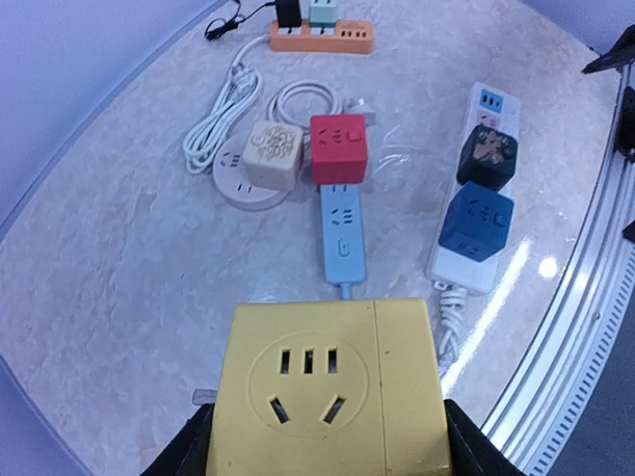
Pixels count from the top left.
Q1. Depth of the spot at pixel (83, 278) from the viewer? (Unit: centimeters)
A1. 42.3 cm

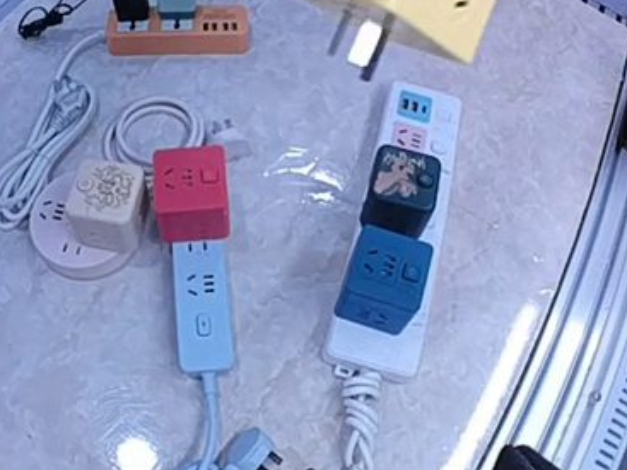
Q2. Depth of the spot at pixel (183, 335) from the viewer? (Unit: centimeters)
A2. 47.5 cm

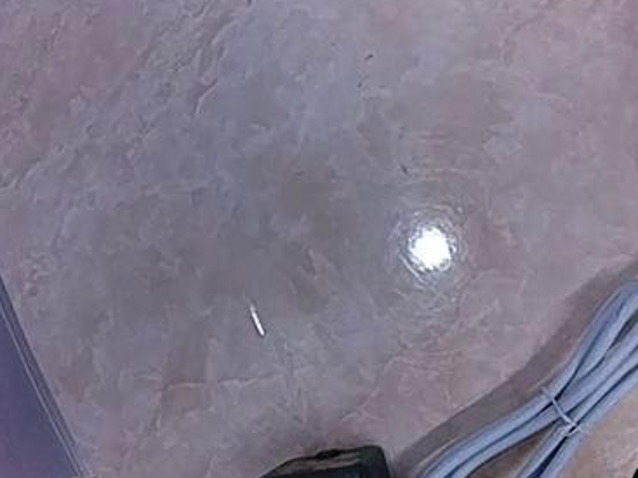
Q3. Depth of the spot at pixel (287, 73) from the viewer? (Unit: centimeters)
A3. 36.5 cm

